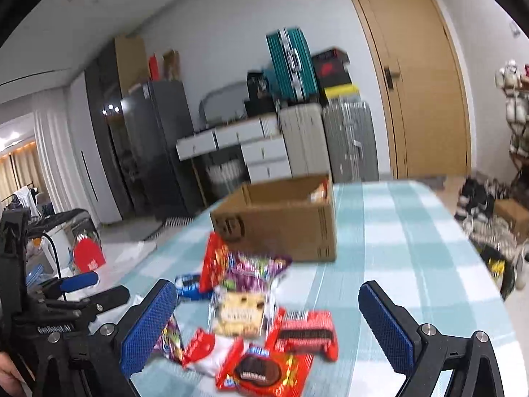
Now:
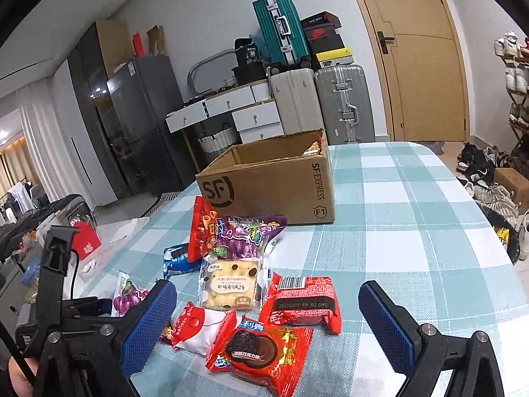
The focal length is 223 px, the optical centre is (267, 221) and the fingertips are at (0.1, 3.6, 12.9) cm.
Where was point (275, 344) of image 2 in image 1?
[280, 367]
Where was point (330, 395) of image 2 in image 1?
out of view
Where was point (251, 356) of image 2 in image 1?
[258, 377]
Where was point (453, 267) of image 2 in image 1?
[443, 303]
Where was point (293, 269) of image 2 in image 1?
[297, 304]
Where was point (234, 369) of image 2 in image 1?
[241, 388]
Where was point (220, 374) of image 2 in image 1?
[228, 393]
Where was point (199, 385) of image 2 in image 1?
out of view
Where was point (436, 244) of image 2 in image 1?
[429, 282]
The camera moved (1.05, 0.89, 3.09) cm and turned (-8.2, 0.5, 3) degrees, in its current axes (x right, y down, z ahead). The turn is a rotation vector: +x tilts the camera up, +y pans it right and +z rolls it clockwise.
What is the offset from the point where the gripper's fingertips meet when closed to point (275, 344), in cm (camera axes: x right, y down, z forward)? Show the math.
In image 1: (280, 367)
Lens distortion: too large to triangulate
Depth by eye: about 17.1 cm
Right of the camera: about 0.7 cm
Down from the camera: about 10.6 cm
From the fingertips = (right, down, depth) - fingertips = (0.7, 10.6, 17.1) - (0.1, 3.6, 12.9) = (0.6, 7.0, 4.2) cm
Between the fingers? no
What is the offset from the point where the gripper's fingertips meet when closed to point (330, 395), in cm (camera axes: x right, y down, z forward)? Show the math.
In image 1: out of view, so can't triangulate
Depth by eye: about 13.8 cm
Right of the camera: about 5.2 cm
Down from the camera: about 14.5 cm
From the fingertips = (right, down, depth) - fingertips = (5.2, 14.5, 13.8) - (0.1, 3.6, 12.9) = (5.1, 10.9, 0.9) cm
Between the fingers? no
